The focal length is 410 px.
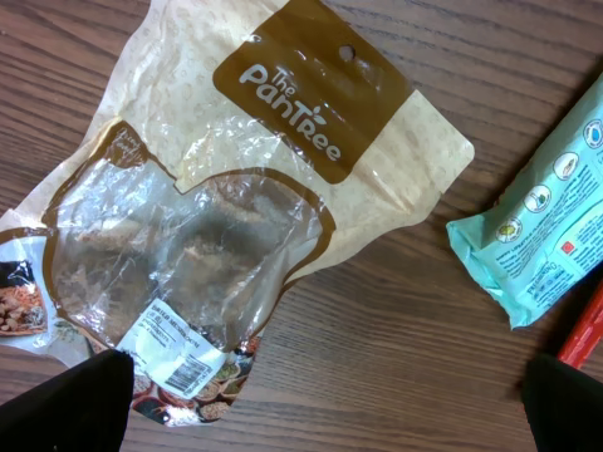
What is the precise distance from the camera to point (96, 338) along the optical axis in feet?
0.70

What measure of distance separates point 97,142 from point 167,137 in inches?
1.31

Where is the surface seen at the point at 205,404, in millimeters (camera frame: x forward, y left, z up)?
(224, 51, -97)

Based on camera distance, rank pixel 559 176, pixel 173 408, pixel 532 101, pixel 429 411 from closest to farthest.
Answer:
pixel 559 176 → pixel 532 101 → pixel 173 408 → pixel 429 411

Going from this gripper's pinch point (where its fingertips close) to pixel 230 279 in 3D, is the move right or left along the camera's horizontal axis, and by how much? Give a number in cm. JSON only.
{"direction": "left", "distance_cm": 4.1}

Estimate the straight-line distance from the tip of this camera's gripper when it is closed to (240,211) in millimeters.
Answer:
111

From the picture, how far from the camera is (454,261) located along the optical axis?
0.727ft

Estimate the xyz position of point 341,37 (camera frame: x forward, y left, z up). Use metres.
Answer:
(0.182, -0.018, 0.085)

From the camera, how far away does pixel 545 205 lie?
0.18m

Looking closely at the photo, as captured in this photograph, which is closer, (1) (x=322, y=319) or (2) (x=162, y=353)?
(2) (x=162, y=353)

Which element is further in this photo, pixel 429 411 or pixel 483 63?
pixel 429 411

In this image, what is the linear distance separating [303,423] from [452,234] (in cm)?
15.5

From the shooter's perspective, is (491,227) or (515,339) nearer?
(491,227)

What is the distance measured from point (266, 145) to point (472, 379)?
0.19m

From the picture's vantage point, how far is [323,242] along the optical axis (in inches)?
7.77

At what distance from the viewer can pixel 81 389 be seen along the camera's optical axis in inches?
3.12

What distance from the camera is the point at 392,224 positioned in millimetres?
198

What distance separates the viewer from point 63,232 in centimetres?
19.7

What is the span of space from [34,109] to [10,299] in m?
0.09

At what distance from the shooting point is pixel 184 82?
0.569 feet

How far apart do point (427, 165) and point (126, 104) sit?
0.14 m

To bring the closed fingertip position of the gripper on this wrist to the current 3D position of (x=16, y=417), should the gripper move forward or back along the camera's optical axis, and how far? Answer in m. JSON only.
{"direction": "back", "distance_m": 0.029}

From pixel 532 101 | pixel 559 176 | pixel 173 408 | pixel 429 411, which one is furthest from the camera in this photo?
pixel 429 411

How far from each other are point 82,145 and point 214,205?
0.07 meters

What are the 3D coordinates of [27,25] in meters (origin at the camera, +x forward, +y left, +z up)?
(0.191, 0.123, 0.090)

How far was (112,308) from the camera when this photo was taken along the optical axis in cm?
20.6

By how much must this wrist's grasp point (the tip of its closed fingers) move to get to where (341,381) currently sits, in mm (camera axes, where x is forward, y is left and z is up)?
(153, -18, -60)
